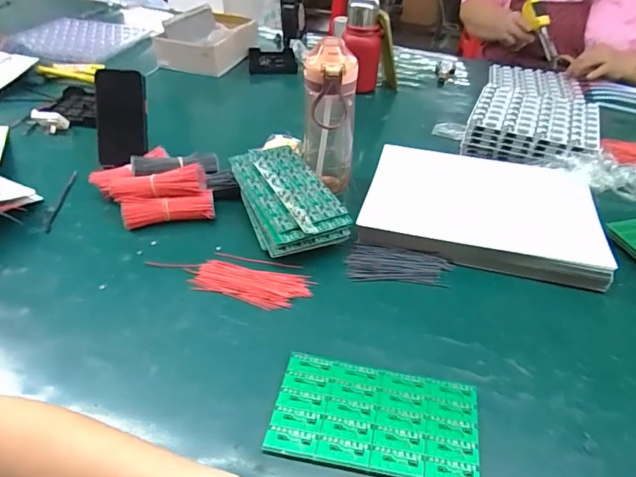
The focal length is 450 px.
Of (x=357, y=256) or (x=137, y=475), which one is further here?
(x=357, y=256)

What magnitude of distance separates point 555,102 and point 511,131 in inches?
6.07

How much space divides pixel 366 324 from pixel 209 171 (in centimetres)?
33.8

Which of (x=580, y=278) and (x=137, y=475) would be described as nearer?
(x=137, y=475)

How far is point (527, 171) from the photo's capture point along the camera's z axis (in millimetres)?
710

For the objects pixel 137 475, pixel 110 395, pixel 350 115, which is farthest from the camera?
pixel 350 115

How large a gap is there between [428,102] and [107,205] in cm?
68.3

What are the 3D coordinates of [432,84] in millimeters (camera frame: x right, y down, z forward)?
(274, -365, 1066)

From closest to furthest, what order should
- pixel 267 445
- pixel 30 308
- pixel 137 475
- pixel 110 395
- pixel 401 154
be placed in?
1. pixel 137 475
2. pixel 267 445
3. pixel 110 395
4. pixel 30 308
5. pixel 401 154

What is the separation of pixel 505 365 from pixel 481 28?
3.744 feet

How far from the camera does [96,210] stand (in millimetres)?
656

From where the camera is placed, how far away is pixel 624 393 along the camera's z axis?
1.448 feet

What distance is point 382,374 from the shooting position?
44.9 centimetres

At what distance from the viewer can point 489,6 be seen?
4.088 ft

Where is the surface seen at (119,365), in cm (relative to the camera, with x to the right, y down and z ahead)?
(-19.8, 12.9, 45.8)

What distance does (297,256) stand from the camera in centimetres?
58.5

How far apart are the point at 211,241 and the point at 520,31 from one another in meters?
0.955

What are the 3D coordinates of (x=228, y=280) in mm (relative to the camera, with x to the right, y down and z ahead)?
(-108, 52, 555)

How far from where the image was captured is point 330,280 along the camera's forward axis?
56.2 cm

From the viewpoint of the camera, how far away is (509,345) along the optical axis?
48.7 cm

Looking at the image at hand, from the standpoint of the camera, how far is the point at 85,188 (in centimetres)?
70.0

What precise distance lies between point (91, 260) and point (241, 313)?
0.212 metres
